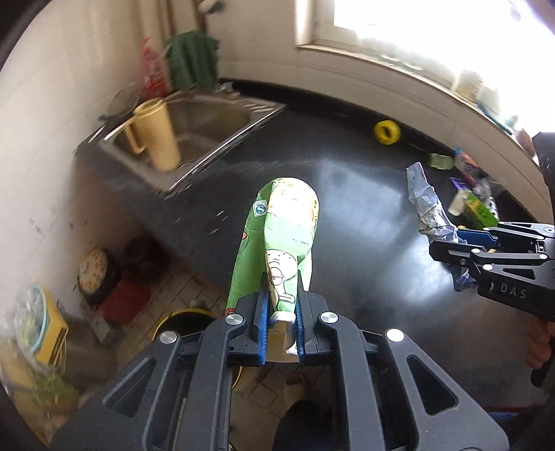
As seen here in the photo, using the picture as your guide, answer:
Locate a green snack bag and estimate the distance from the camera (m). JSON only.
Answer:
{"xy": [284, 236], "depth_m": 0.129}

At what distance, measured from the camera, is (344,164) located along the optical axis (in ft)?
1.248

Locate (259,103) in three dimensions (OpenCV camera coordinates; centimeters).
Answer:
(-5.1, -34.1, 52.6)

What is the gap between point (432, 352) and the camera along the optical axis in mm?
187

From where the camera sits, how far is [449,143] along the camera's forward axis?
0.383 m

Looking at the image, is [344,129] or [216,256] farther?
[344,129]

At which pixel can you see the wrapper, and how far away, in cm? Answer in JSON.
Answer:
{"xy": [428, 205], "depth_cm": 16.7}

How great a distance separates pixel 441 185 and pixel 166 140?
2.470 feet

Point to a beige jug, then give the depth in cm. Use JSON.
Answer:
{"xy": [156, 135], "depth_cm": 52.1}

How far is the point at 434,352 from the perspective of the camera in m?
0.186

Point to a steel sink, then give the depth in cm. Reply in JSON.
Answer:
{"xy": [194, 139], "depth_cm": 70.6}

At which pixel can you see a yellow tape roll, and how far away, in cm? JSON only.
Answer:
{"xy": [387, 132], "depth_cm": 41.3}

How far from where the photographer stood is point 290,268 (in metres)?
0.106

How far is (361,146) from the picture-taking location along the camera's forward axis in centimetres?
42.1

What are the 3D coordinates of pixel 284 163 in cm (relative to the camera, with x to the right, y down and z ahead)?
(1.1, -11.2, 37.7)

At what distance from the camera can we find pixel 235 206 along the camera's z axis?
0.320 meters

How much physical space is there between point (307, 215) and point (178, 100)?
743 mm

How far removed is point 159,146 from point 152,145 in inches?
1.04

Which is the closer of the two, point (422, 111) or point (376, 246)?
point (376, 246)

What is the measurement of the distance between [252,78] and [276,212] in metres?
0.642

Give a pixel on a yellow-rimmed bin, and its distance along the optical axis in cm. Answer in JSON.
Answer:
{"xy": [180, 321], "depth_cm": 48.8}

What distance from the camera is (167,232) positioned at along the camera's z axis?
0.292m

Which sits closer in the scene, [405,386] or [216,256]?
[405,386]
